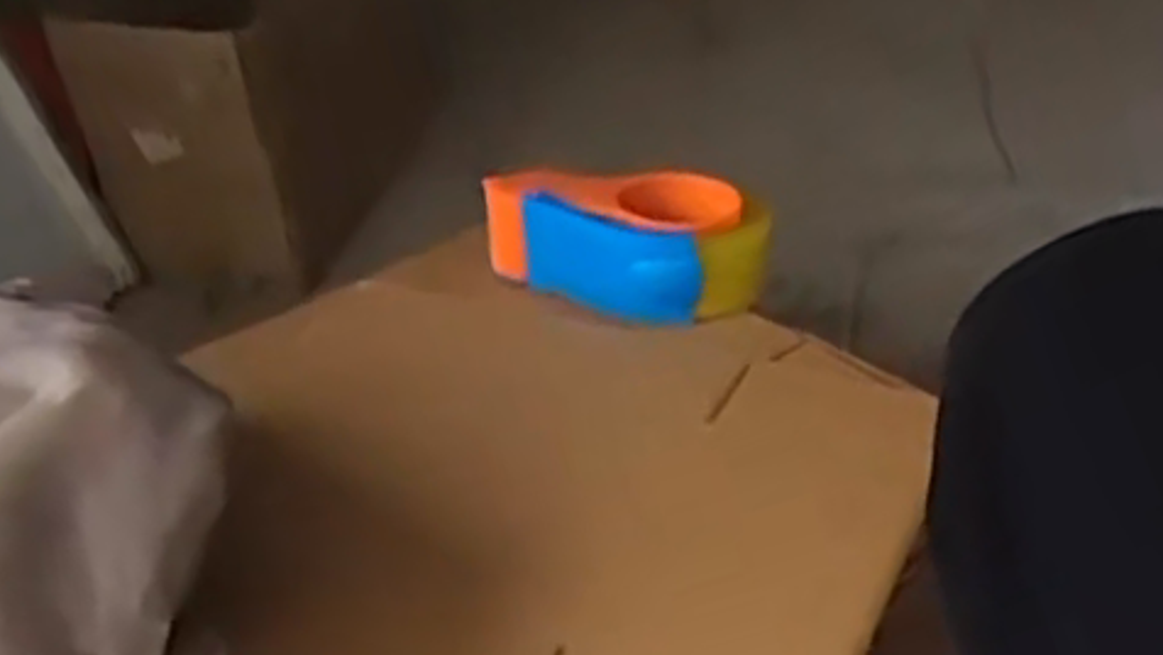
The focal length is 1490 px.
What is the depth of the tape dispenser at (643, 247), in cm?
89.2
